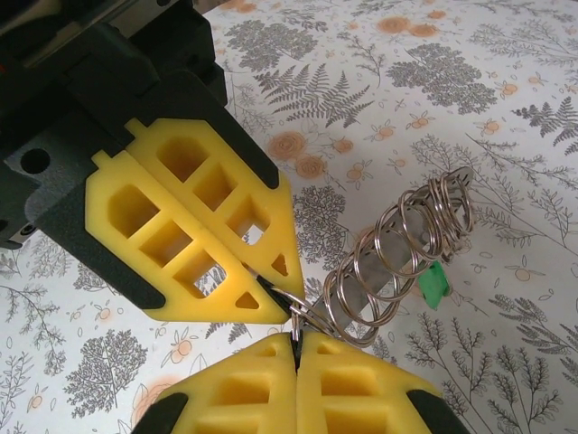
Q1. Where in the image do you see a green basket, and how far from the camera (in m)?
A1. I can't answer that: there isn't a green basket in the photo.

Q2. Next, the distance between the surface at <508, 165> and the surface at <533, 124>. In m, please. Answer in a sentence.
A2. It comes to 0.057 m.

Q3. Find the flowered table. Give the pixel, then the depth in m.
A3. <506, 108>, 0.333 m

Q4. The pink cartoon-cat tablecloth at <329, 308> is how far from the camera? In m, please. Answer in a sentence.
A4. There isn't a pink cartoon-cat tablecloth in this view.

